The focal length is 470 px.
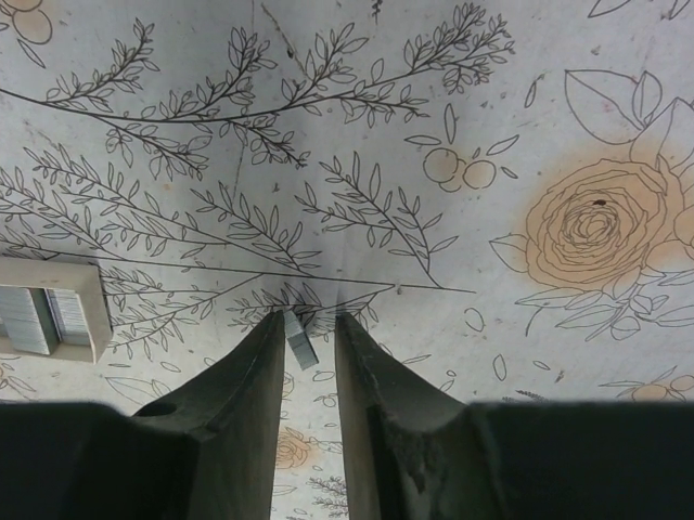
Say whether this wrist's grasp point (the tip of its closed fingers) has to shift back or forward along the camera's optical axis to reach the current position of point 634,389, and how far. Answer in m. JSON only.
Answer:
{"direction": "forward", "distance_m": 0.022}

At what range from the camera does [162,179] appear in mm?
123

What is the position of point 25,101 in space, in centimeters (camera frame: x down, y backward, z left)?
(-4.0, -11.0, 8.0)

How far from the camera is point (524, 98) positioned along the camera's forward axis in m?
0.11

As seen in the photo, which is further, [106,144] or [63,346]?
[63,346]

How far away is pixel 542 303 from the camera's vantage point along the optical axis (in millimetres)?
149

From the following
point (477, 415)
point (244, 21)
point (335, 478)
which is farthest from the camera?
point (335, 478)

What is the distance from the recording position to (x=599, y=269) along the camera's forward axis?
5.58 inches

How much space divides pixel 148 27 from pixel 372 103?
54mm

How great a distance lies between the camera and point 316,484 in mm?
204

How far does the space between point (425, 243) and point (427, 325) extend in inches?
1.23

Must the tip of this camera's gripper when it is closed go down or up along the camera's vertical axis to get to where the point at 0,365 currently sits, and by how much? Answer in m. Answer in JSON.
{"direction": "down", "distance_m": 0.019}

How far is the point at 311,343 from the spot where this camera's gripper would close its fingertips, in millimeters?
12

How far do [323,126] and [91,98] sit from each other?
5.8 centimetres

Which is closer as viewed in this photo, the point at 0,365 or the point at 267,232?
the point at 267,232

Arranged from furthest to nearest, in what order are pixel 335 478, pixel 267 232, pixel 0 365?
pixel 335 478
pixel 0 365
pixel 267 232

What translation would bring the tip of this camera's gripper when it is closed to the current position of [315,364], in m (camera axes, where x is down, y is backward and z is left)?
(0.016, -0.014, -0.001)

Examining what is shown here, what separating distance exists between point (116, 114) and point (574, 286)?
13.7 centimetres

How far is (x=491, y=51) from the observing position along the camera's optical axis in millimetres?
108

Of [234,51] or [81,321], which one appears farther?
[81,321]

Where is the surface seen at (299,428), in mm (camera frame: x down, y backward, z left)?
(66, -182, 19)

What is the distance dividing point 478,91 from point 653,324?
0.320 ft

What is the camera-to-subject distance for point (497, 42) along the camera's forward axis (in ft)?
0.35

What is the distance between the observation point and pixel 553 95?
0.11 m

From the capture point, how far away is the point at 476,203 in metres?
0.13

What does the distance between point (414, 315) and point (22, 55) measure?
127 millimetres

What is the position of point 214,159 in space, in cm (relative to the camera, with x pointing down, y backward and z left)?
(-2.6, -12.0, 3.5)
